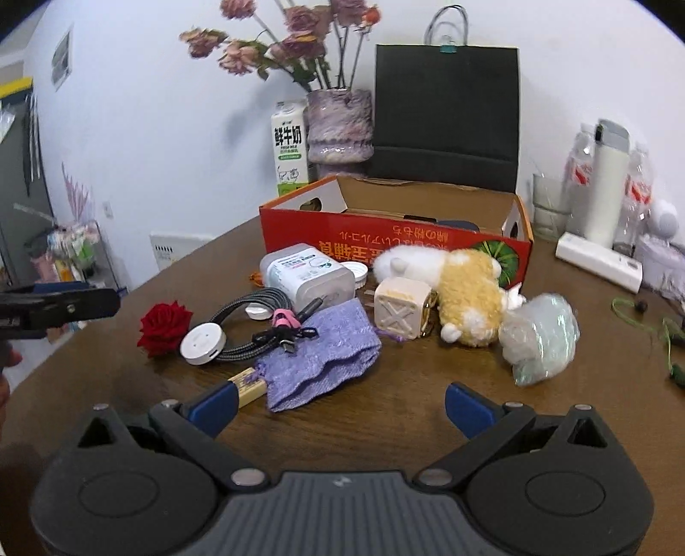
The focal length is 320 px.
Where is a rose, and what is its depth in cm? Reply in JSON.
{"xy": [165, 323], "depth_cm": 25.8}
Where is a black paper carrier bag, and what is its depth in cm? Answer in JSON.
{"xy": [445, 109], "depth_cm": 43.4}
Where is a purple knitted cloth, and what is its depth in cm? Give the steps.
Position in the image: (346, 348)
Edge pixels: (265, 381), (372, 326)
Apparent size = sqrt((372 - 265)^2 + (381 - 326)^2) = 120 px
Real size ≈ 8.7 cm
Distance from the camera = focal length * real size / apparent size = 320 * 8.7 / 120 = 23.2 cm
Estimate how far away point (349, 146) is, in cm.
53.2
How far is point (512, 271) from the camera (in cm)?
29.6
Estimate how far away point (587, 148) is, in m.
0.398
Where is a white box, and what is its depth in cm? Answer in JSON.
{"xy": [289, 130], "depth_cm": 57.3}
